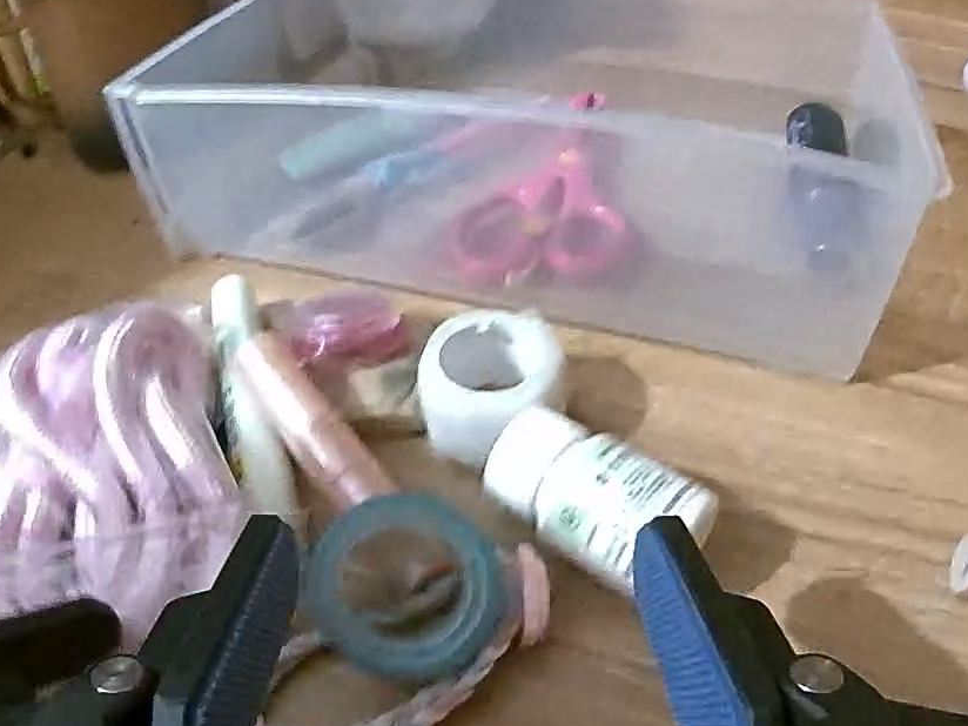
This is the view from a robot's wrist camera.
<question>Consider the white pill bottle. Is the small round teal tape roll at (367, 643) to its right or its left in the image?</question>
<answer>left</answer>
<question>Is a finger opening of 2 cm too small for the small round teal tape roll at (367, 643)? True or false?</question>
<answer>true</answer>
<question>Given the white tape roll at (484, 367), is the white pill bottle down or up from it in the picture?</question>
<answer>down</answer>
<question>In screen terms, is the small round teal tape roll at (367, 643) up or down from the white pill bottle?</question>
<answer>down</answer>
